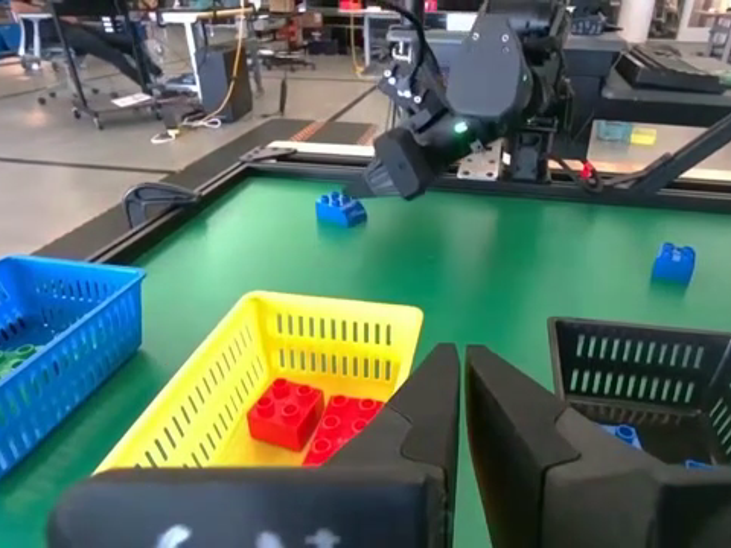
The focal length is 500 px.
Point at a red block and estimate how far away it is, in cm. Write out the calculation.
Location: (285, 411)
Edges: (276, 443), (293, 383)
Size in pixels = sqrt((293 - 276)**2 + (443 - 383)**2) = 62 px
Physical size ~ 3.5 cm
Depth = focal length * physical size / size in pixels = 500 * 3.5 / 62 = 28.2 cm
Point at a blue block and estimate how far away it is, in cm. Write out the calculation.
Location: (340, 210)
Edges: (315, 203), (366, 214)
Size in pixels = sqrt((366 - 315)**2 + (214 - 203)**2) = 52 px
Physical size ~ 5.7 cm
Depth = focal length * physical size / size in pixels = 500 * 5.7 / 52 = 54.8 cm
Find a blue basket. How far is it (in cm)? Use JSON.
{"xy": [58, 305], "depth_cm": 36.1}
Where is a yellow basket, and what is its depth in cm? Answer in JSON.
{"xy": [329, 343], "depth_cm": 31.5}
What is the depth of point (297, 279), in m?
0.443
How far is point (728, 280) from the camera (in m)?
0.454
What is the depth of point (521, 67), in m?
0.364
